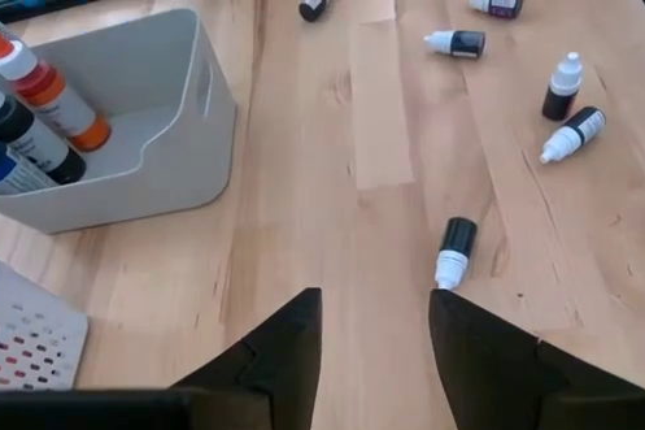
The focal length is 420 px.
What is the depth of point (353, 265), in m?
0.276
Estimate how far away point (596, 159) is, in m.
0.278
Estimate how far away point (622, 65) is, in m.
0.311
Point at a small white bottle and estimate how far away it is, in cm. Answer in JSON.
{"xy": [583, 127], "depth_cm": 27.1}
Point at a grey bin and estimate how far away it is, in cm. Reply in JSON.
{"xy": [138, 65], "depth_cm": 35.8}
